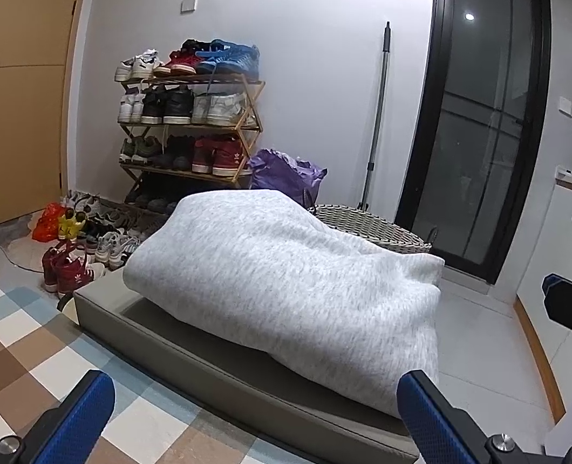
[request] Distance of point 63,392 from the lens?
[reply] 23.6 centimeters
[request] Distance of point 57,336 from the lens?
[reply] 29.5 centimeters
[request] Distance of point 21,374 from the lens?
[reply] 23.2 centimeters
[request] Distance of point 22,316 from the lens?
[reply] 30.1 centimeters
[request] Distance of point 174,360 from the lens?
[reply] 26.8 centimeters
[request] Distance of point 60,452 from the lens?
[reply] 5.1 centimeters
